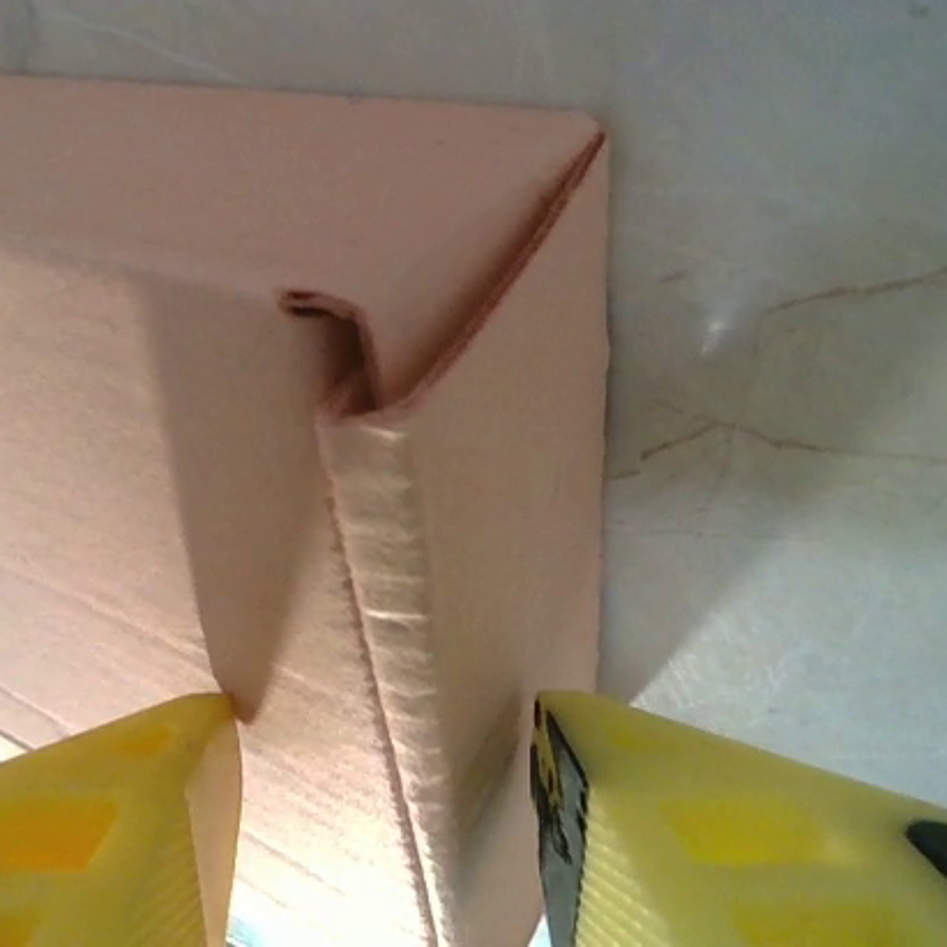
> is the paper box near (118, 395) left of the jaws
yes
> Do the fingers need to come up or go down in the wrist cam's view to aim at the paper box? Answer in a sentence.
Pointing the TCP at the paper box means moving it in the image up.
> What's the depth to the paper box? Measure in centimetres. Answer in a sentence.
Looking through the camera, the paper box is about 7.0cm away.
